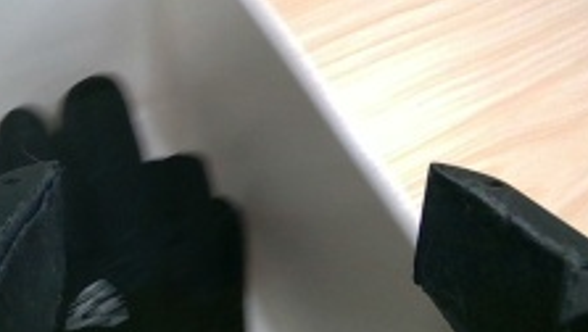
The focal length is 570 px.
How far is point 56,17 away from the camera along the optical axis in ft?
0.685

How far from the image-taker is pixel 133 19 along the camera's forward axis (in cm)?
23.0

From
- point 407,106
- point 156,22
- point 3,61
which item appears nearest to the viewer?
point 3,61

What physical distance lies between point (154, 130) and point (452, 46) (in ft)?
0.629

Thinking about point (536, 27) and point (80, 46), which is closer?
point (80, 46)

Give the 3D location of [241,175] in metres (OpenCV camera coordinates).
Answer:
(-0.023, 0.004, 0.239)

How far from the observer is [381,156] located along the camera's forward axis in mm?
319

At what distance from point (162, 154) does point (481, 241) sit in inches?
8.68

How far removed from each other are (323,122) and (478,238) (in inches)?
3.44

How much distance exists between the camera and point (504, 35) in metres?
0.382

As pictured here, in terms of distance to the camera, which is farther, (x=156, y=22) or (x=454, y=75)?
(x=454, y=75)

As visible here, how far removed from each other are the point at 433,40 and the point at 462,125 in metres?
0.059

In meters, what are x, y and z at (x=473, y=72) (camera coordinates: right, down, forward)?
(0.104, -0.056, 0.363)

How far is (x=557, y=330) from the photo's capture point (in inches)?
2.97

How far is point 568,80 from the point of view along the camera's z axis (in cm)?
37.6

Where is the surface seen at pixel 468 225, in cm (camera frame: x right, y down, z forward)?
(2.6, 0.9, 9.2)

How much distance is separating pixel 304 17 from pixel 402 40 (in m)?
0.060

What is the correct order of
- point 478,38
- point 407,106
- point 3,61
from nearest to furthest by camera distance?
point 3,61 → point 407,106 → point 478,38

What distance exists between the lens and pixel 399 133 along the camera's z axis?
0.330 m

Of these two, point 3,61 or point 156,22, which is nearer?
point 3,61

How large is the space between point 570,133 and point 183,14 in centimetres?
24.8

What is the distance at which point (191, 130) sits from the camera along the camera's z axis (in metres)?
0.262

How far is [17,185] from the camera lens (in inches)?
3.25
